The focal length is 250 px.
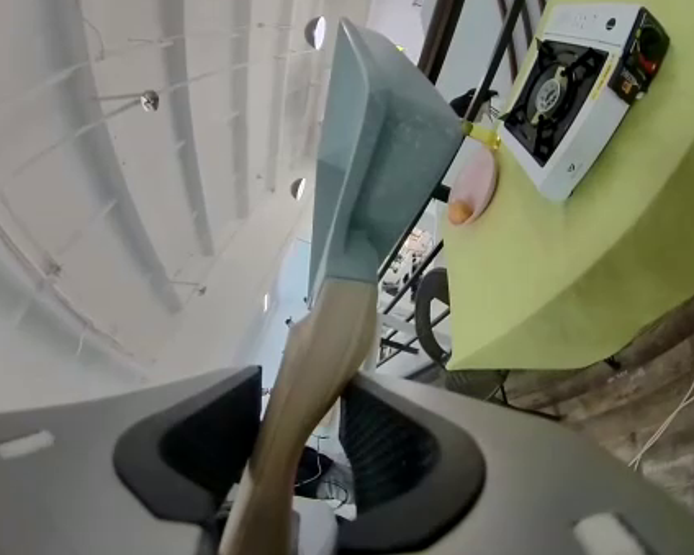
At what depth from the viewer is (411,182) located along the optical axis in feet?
0.28

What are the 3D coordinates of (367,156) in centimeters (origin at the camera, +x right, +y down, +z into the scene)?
(0.8, -3.9, 7.4)

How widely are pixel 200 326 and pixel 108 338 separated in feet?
5.63

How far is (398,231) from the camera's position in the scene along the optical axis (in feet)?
0.33

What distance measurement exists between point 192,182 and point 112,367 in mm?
3062

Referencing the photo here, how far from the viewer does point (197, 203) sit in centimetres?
351.7

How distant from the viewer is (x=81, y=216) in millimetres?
1562

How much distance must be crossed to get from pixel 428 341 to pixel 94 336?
11.380 ft

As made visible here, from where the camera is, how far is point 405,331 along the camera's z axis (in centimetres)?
149.6

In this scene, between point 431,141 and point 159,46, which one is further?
point 159,46

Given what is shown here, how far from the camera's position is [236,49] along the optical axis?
2.67 meters

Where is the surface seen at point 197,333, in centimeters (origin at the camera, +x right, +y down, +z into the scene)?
(-261.7, 106.0, 385.4)

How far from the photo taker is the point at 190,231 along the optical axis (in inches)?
142.56

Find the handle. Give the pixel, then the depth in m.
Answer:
[306,364], 0.089 m

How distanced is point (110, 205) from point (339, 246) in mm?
3223

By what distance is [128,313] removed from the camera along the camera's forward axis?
2.65 m

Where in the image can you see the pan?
(372, 167)

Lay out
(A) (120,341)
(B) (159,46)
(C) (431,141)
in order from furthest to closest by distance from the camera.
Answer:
(A) (120,341) → (B) (159,46) → (C) (431,141)

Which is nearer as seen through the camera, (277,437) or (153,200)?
(277,437)
